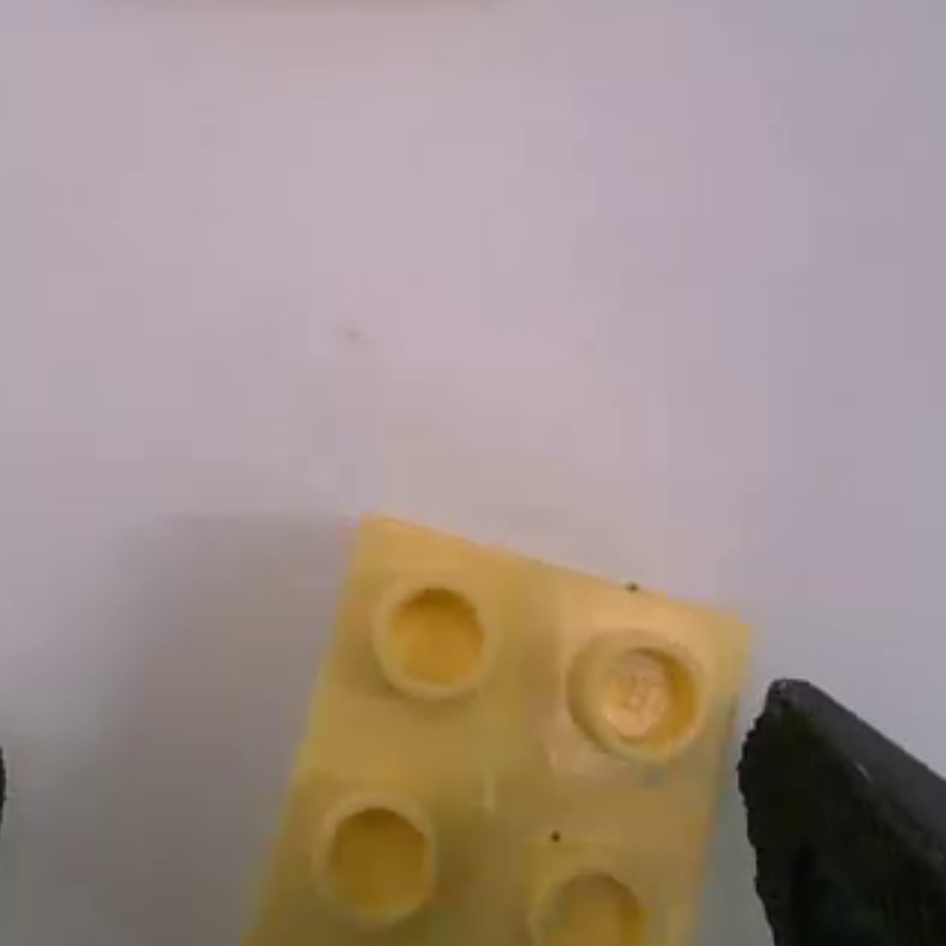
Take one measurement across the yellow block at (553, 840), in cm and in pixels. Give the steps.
Real size ≈ 3.1 cm
Opposite edges: (293, 767), (699, 881)
Apparent size = √((699 - 293)² + (881 - 767)²) = 422 px
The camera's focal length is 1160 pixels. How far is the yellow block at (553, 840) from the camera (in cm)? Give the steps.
Depth = focal length · real size / apparent size = 1160 · 3.1 / 422 = 8.5 cm
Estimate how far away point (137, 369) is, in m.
0.12
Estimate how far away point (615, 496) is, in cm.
11.3
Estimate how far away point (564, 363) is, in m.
0.12
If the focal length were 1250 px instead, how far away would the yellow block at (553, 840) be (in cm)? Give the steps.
Depth = focal length · real size / apparent size = 1250 · 3.1 / 422 = 9.2 cm
